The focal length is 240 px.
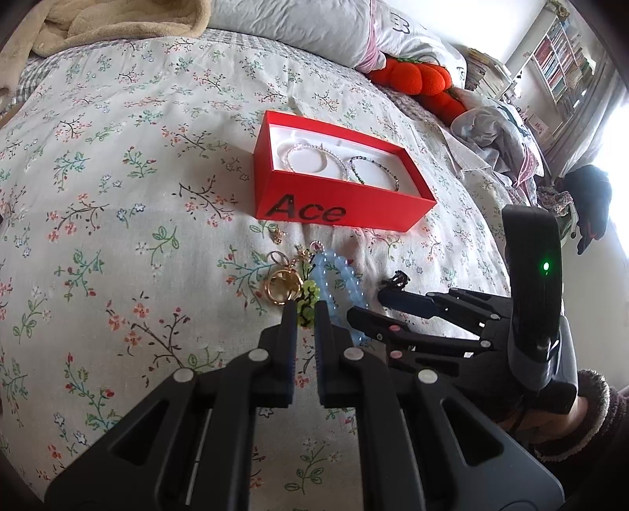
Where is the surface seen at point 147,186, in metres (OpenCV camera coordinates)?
(-0.130, -0.052, 0.167)

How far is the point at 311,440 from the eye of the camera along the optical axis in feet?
0.394

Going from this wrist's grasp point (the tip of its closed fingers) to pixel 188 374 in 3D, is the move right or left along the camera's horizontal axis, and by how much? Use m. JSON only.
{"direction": "left", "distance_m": 0.038}

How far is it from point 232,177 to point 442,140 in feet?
1.917

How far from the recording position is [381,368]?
6.8 centimetres

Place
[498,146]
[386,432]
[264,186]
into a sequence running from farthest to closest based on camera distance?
[498,146], [264,186], [386,432]

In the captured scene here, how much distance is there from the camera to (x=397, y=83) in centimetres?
67.0

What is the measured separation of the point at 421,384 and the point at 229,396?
0.058 metres

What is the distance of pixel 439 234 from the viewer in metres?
0.306

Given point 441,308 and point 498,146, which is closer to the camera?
point 441,308

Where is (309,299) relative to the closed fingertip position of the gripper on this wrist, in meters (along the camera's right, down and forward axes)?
(0.004, 0.003, 0.042)

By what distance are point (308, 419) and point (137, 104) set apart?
37.8cm

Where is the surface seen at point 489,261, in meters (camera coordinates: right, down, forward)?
(0.334, 0.024, 0.341)

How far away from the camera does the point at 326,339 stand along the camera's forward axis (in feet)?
0.287

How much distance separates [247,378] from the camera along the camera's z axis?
65mm

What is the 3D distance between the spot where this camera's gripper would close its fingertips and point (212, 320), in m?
0.063

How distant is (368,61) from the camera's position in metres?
0.602

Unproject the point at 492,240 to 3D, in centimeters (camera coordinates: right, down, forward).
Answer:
(39.2, -1.5, 39.1)

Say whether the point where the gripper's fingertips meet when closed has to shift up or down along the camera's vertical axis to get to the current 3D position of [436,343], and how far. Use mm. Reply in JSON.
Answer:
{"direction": "down", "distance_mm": 19}

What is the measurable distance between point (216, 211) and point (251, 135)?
12.0cm

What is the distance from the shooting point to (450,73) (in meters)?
0.665

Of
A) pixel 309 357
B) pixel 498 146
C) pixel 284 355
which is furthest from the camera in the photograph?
pixel 498 146

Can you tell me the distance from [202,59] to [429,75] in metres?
0.766

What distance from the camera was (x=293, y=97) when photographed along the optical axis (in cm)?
37.6

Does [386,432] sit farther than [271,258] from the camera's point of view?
No

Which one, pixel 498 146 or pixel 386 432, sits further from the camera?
pixel 498 146

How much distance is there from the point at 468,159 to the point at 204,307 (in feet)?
2.265
